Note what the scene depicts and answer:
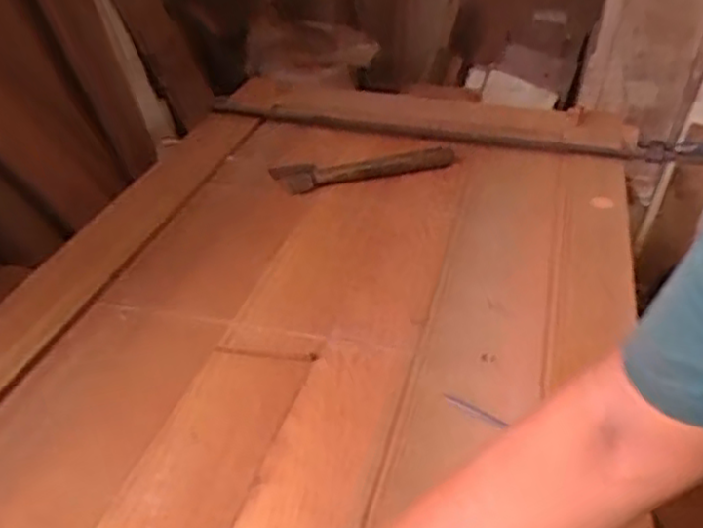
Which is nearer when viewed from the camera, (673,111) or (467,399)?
(467,399)

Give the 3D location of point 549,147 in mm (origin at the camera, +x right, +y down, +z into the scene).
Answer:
(377, -221, 1360)

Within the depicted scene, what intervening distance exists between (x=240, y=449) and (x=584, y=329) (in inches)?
18.16

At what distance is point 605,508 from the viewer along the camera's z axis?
0.449 m

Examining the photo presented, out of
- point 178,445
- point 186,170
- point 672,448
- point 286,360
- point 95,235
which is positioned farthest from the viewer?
point 186,170

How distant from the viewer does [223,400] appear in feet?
2.728

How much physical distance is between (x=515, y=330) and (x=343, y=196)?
410 millimetres

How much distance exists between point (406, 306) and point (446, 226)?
0.212m

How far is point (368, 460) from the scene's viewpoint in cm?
76.9

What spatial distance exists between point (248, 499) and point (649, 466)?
16.47 inches

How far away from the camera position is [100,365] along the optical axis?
3.029ft

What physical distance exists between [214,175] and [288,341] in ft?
1.654

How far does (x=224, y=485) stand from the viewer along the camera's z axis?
74.6 cm

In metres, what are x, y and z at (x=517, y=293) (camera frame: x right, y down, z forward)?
(0.239, 0.042, 1.029)

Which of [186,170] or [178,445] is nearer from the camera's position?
[178,445]

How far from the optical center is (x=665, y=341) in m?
0.396

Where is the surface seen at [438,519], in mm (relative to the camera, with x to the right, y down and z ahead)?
(59, 172, 483)

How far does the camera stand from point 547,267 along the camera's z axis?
1071 mm

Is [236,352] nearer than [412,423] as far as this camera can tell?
No

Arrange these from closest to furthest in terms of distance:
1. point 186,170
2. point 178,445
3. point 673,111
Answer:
point 178,445 < point 186,170 < point 673,111

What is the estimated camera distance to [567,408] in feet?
1.529

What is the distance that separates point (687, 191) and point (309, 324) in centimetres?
174.3

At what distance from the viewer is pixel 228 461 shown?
0.770 metres
